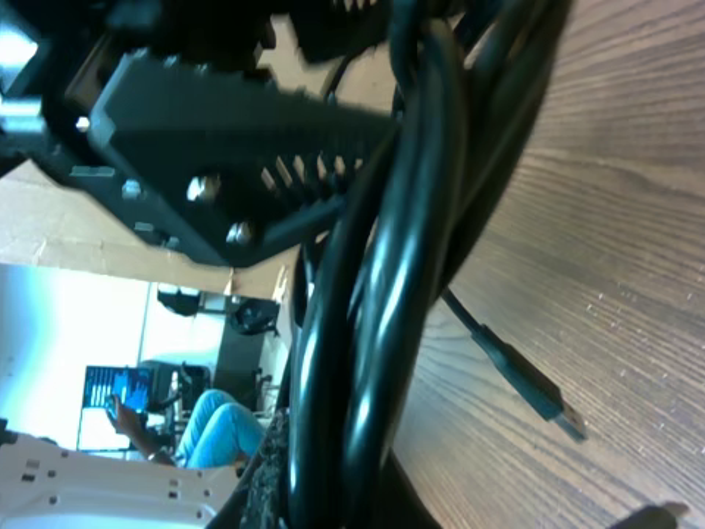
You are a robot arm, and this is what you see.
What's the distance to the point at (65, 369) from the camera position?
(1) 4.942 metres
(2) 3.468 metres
(2)
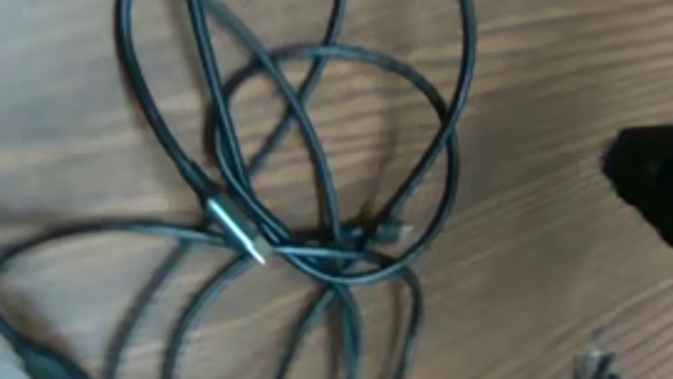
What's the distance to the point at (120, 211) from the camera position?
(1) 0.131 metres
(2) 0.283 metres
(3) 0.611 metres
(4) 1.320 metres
(2)
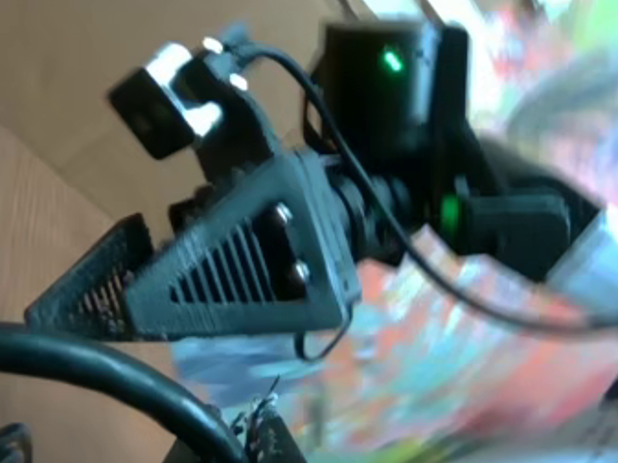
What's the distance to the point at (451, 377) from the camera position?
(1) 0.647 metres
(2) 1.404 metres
(2)
